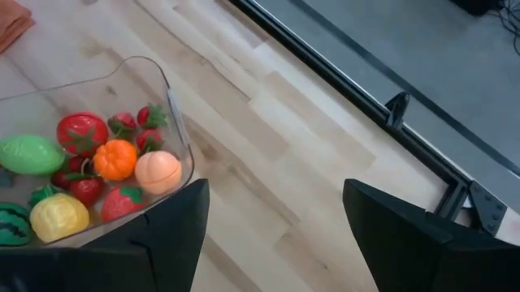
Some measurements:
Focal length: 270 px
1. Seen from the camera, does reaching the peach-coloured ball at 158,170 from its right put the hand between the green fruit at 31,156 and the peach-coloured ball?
no
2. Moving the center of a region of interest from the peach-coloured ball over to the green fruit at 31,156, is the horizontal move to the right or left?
left
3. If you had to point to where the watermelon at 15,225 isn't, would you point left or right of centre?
right
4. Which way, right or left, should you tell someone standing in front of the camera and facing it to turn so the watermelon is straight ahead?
right
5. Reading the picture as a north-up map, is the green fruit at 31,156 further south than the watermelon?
no
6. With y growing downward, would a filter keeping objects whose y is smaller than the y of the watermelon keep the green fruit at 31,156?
yes
